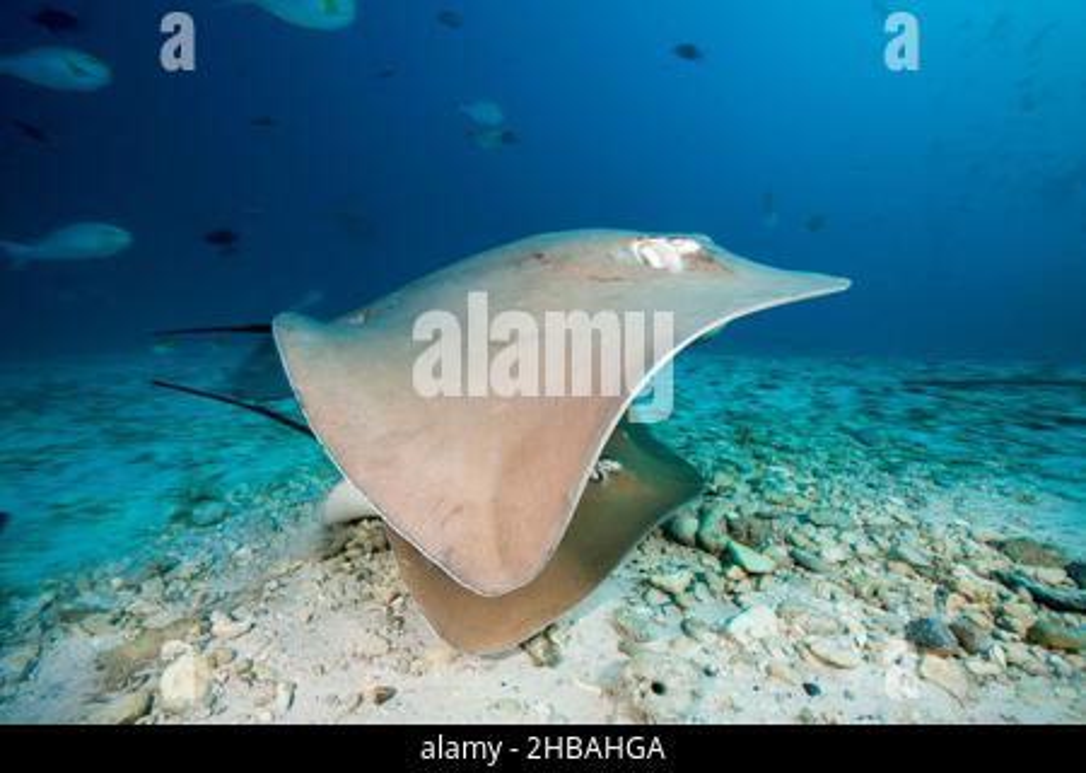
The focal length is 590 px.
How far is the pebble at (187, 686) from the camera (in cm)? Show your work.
Edges: (184, 652), (184, 712)
Physical size ~ 17.9 cm
Size in the image = 712 - 652 = 60 px
Depth = focal length * physical size / size in the image = 590 * 17.9 / 60 = 176.0 cm
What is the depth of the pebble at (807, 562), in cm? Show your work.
Edges: (788, 554), (830, 568)
Physical size ~ 17.7 cm
Size in the image = sqrt((830 - 788)**2 + (568 - 554)**2) = 44 px
Depth = focal length * physical size / size in the image = 590 * 17.7 / 44 = 237.3 cm
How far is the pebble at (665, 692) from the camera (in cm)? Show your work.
Edges: (615, 688), (703, 688)
Physical size ~ 25.7 cm
Size in the image = 703 - 615 = 88 px
Depth = focal length * physical size / size in the image = 590 * 25.7 / 88 = 172.3 cm
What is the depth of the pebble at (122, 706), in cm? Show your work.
Edges: (84, 721), (152, 697)
Physical size ~ 21.0 cm
Size in the image = sqrt((152 - 84)**2 + (721 - 697)**2) = 72 px
Depth = focal length * physical size / size in the image = 590 * 21.0 / 72 = 172.1 cm
